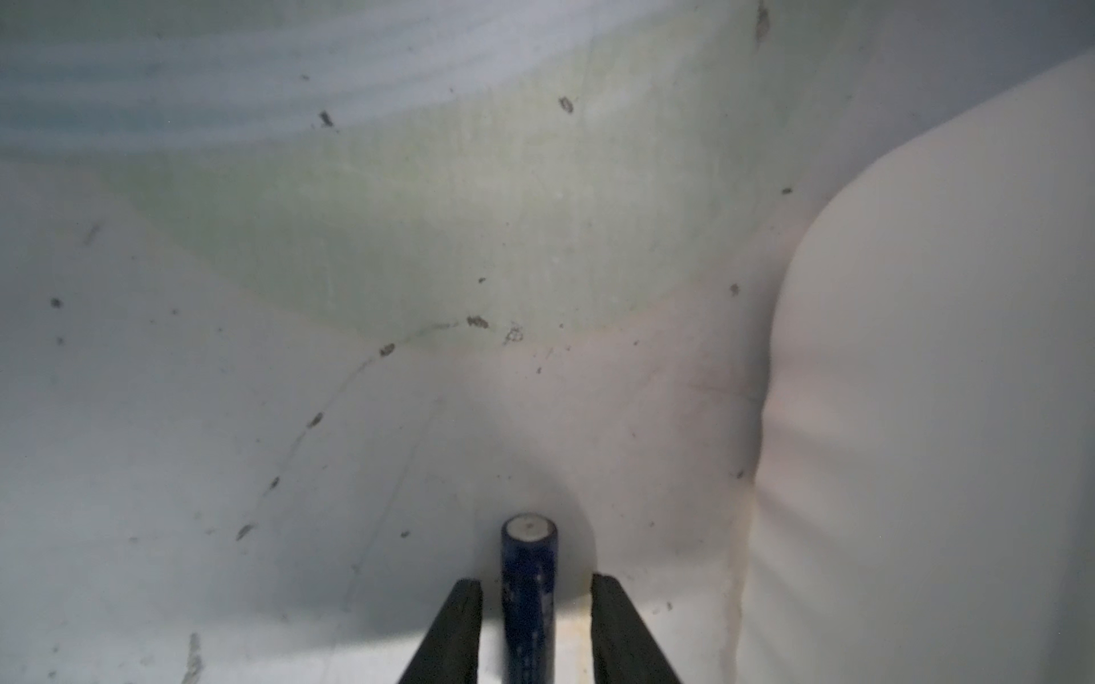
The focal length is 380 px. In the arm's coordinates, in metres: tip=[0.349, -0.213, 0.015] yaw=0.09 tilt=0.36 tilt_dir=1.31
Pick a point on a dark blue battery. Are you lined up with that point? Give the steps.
Dark blue battery: pixel (530, 535)
Going straight down, the gripper lands at: (537, 579)
Error right in the image: about -0.003 m
Error up in the image: about 0.014 m
Image right, in the arm's axes = (cos(yaw), sin(yaw)) = (cos(0.09), sin(0.09)) = (0.996, 0.090)
Image up, in the arm's axes = (-sin(yaw), cos(yaw)) = (-0.090, 0.996)
Move = error right * image right + error up * image up = -0.003 * (0.996, 0.090) + 0.014 * (-0.090, 0.996) = (-0.004, 0.014) m
Target = tip + move = (0.349, -0.213) + (-0.004, 0.014) = (0.345, -0.199) m
Length of the move = sqrt((-0.004)^2 + 0.014^2) = 0.015 m
Lined up (within 0.02 m)? 0.015 < 0.02, so yes
